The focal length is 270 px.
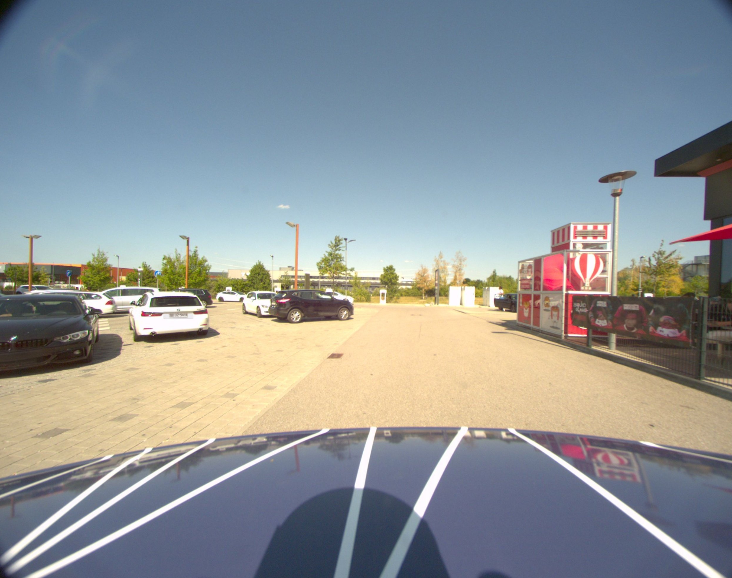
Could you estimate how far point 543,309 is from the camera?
8.49m

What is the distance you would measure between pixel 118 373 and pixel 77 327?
1.37 meters

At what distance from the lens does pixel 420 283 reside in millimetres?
56142

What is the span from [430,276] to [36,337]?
169 feet

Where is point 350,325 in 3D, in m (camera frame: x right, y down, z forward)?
(-0.74, 1.77, 12.92)

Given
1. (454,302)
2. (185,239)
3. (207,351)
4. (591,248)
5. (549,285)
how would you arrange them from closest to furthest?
(207,351)
(549,285)
(591,248)
(185,239)
(454,302)

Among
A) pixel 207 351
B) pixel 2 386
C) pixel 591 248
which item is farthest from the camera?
pixel 591 248

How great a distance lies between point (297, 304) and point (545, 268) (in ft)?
32.8

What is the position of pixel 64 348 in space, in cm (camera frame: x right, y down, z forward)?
(-560, 111, 515)

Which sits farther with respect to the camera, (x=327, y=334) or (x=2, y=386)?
(x=327, y=334)

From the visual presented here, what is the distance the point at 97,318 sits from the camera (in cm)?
656

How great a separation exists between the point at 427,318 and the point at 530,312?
6.68 meters

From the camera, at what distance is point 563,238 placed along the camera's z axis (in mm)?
9522

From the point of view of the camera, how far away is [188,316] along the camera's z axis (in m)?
8.01

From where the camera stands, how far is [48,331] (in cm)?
529

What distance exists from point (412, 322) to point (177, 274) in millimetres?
21827

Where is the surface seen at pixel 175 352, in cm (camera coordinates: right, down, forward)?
(-499, 169, 719)

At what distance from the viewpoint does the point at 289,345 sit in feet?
26.8

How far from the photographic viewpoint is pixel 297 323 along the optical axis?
40.9ft

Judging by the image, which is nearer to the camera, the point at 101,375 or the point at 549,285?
the point at 101,375

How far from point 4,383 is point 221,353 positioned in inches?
135

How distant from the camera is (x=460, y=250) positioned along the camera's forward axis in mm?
49114
